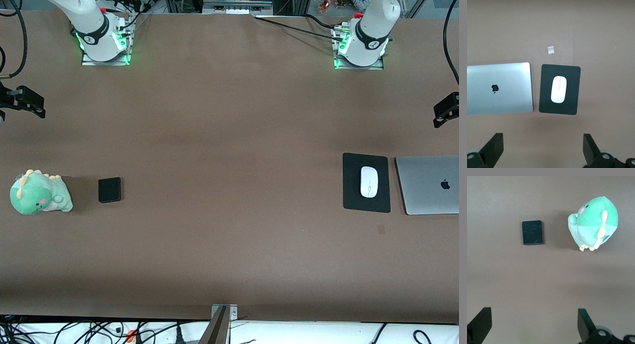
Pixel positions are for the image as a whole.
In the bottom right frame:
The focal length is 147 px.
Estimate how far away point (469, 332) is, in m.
0.114
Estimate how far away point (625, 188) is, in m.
0.498
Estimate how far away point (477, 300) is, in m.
0.594
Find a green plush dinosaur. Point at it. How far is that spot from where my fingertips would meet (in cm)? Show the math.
Where the fingertips would meet: pixel (535, 311), depth ≈ 16.4 cm
Green plush dinosaur: pixel (594, 223), depth ≈ 35.4 cm
Forward = object depth - fingertip depth = 35.4 - 16.4 = 19.0 cm
Right of the fingertips ≈ 12.8 cm
Down from the fingertips ≈ -14.4 cm
Distance = √(forward² + right² + down²) = √(19.0² + 12.8² + (-14.4)²) = 27.1 cm
